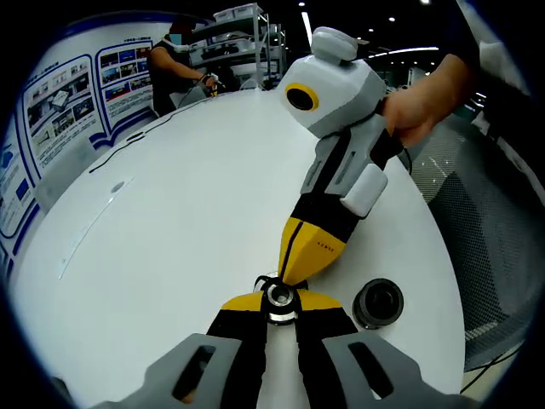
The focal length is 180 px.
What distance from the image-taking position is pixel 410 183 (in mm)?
246

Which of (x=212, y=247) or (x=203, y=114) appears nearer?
(x=212, y=247)

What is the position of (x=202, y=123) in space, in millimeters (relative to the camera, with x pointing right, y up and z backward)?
(-264, 301, -549)

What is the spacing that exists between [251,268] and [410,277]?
0.158m

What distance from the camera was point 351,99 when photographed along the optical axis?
0.306 feet

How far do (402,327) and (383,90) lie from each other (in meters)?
0.193

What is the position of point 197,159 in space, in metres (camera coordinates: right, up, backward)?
(-0.161, 0.099, -0.330)

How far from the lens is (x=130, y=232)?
0.194 meters

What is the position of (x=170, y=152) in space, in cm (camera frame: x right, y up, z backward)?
(-27.0, 14.5, -38.6)

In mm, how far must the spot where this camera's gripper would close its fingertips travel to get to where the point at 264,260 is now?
53

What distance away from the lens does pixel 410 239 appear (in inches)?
6.60

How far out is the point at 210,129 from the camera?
1.584 ft

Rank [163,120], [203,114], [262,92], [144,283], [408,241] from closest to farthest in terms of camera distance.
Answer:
[144,283], [408,241], [203,114], [163,120], [262,92]

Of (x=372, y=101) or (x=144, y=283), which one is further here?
(x=144, y=283)

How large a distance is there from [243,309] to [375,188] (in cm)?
10.0

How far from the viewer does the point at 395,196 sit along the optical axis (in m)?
0.223

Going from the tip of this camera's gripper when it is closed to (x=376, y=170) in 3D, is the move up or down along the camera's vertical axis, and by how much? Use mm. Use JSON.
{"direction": "up", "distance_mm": 81}

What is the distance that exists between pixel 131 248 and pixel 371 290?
26.8 centimetres

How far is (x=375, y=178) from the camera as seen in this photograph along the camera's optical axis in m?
0.094

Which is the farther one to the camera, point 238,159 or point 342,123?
point 238,159

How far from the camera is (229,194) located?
24.0cm

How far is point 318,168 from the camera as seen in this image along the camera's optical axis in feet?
0.482

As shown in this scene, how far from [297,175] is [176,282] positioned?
21.4 cm

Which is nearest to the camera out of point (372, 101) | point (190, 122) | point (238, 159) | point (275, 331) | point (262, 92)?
point (372, 101)

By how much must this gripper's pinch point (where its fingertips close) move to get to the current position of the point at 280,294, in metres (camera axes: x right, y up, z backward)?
(-0.001, -0.008, -0.015)

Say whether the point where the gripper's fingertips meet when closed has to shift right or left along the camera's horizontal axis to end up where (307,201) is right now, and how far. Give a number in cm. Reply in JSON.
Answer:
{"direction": "right", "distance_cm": 2.0}

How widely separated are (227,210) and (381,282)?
18.3 cm
